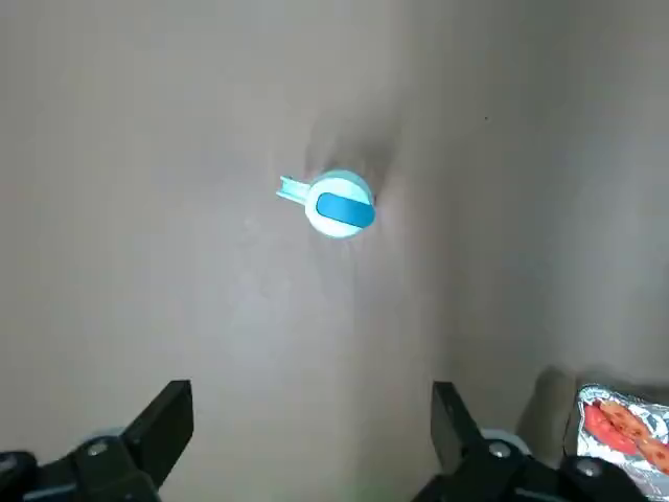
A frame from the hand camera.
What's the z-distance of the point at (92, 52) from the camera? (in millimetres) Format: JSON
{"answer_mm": 533}
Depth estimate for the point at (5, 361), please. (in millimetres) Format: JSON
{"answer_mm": 626}
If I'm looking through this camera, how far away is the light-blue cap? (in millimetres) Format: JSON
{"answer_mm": 364}
